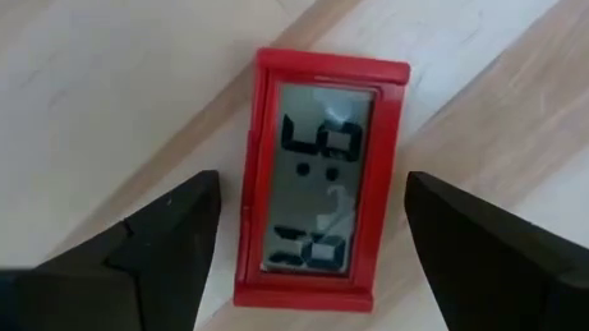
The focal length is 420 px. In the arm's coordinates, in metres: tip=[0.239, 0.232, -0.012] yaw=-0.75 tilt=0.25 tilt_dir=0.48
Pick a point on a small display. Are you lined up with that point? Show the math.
Small display: at (322, 119)
Spot straight below the gripper: (313, 187)
Offset right in the image ≈ 0.001 m
Offset up in the image ≈ 0.018 m
Image right, in the arm's axes = (cos(yaw), sin(yaw)) = (cos(-0.75), sin(-0.75)) = (0.732, -0.682)
Image up, in the arm's axes = (-sin(yaw), cos(yaw)) = (0.682, 0.732)
Move = offset right × image right + offset up × image up = 0.001 × (0.732, -0.682) + 0.018 × (0.682, 0.732) = (0.013, 0.012) m
Goal = tip + move = (0.239, 0.232) + (0.013, 0.012) = (0.252, 0.244) m
Distance to move = √(0.013² + 0.012²) = 0.018 m
Lined up (within 0.02 m)? 0.018 < 0.02, so yes
